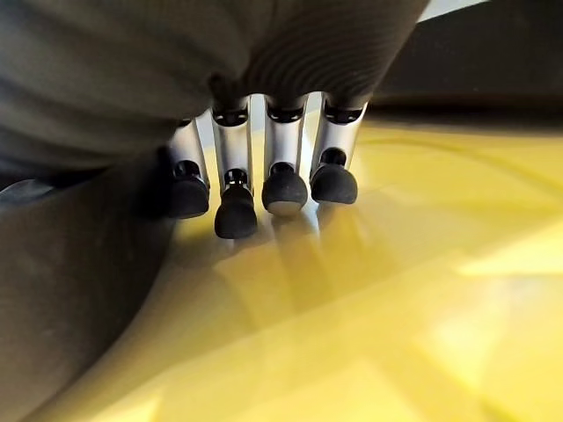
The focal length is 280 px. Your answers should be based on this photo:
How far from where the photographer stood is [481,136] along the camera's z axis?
130 mm

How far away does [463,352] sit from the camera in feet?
0.209

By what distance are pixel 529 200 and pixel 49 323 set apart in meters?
0.151

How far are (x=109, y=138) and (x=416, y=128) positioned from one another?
15.5 cm

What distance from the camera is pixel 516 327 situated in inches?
2.49

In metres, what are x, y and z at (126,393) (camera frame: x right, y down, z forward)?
(-0.043, 0.051, 0.084)

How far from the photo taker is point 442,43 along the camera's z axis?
14.9cm

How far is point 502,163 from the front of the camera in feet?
0.357

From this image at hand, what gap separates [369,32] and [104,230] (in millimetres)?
89

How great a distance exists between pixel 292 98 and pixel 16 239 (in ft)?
0.265

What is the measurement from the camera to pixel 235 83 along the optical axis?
7.3cm

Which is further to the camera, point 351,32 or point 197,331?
point 197,331

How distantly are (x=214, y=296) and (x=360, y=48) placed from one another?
90 mm

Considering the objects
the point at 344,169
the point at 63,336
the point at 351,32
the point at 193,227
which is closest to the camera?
the point at 351,32

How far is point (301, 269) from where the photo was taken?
0.101 metres

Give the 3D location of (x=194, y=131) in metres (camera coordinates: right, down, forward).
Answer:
(-0.028, -0.035, 0.105)

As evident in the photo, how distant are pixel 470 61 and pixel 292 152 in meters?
0.109

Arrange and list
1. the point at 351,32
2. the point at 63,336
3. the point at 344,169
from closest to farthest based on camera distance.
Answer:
the point at 351,32, the point at 63,336, the point at 344,169

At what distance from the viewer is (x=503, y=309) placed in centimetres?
6.6

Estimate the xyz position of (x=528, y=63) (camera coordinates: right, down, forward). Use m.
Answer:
(0.110, -0.068, 0.115)

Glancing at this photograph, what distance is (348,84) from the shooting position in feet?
0.262

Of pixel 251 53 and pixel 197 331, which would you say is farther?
pixel 197 331

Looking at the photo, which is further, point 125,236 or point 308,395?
point 125,236
